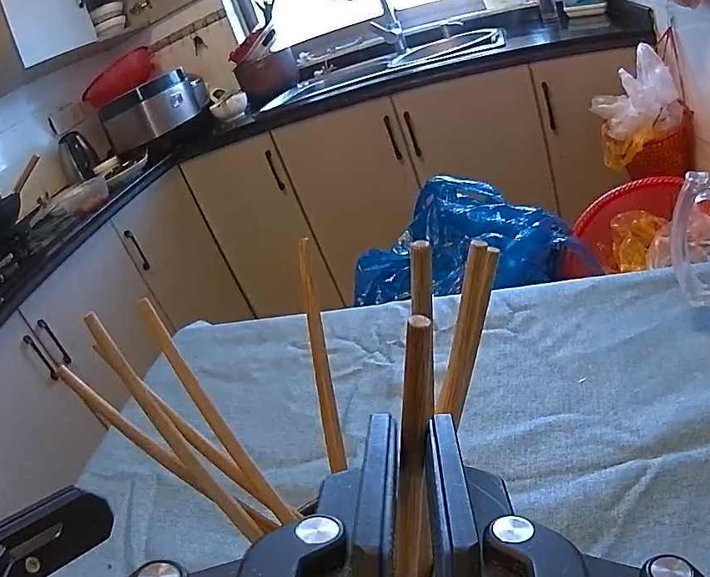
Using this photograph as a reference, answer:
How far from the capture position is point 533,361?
39.2 centimetres

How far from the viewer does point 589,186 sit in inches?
49.69

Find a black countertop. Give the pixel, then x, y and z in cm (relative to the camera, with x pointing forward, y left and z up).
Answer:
(321, 103), at (133.4, 9.7, 50.3)

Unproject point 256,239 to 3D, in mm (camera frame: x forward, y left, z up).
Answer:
(1647, 322, 159)

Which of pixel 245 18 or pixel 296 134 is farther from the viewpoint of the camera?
pixel 245 18

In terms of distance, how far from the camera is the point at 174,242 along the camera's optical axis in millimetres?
1504

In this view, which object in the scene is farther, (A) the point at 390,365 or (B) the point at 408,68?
(B) the point at 408,68

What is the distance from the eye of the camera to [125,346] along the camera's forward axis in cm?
126.6

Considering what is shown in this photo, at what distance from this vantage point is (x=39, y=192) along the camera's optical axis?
152.7cm

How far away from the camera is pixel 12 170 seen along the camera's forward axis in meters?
1.470

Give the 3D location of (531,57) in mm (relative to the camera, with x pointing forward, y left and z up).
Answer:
(1121, -426, 575)

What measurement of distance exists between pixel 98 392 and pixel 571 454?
1.165 meters

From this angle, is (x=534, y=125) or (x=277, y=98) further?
(x=277, y=98)

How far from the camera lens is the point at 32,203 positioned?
148.7cm

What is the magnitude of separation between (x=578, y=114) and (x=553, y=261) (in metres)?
0.694

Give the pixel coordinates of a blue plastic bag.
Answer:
[470, 228]

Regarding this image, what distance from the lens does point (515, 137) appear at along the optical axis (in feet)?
4.092

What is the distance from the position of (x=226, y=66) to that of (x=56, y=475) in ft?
5.149

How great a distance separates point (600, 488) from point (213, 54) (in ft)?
6.618
